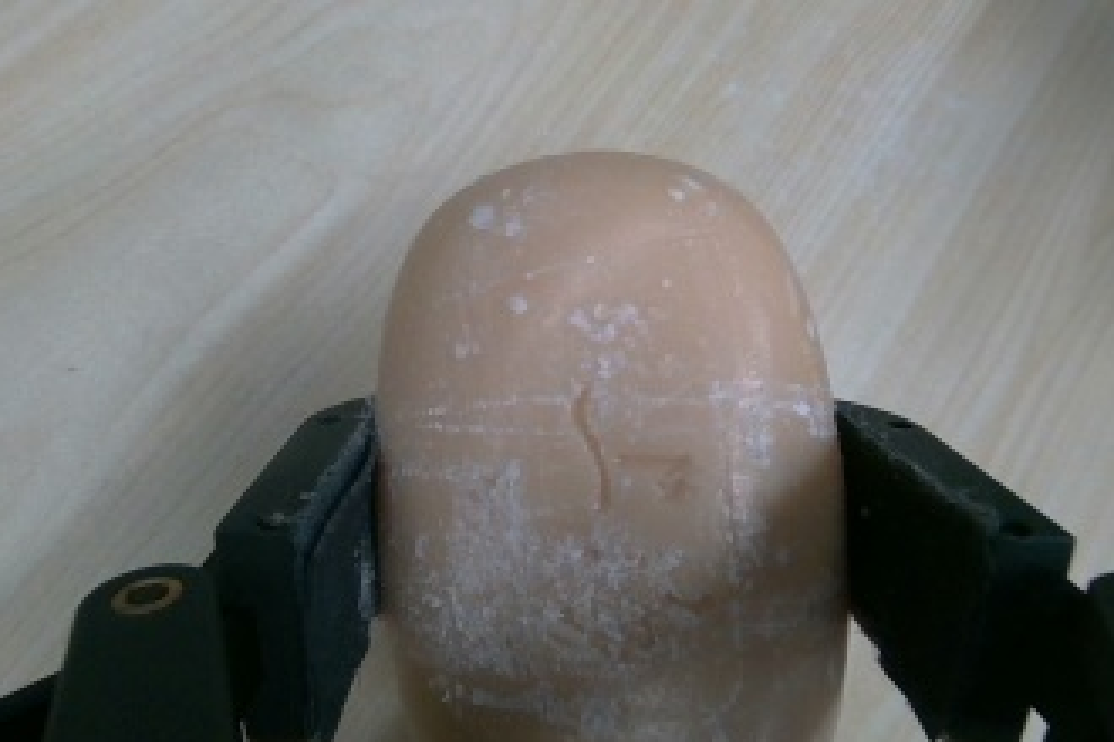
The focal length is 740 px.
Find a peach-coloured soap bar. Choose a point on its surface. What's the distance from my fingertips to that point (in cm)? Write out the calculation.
Where the fingertips would meet: at (602, 453), depth ≈ 11.4 cm
Peach-coloured soap bar: at (616, 615), depth ≈ 7.1 cm
Forward = object depth - fingertip depth = 7.1 - 11.4 = -4.3 cm
Right of the fingertips ≈ -0.2 cm
Down from the fingertips ≈ 1.3 cm
Total distance = √(forward² + right² + down²) = √((-4.3)² + (-0.2)² + 1.3²) = 4.5 cm
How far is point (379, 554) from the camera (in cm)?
8.1
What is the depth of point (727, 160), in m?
0.182
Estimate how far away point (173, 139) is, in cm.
14.7
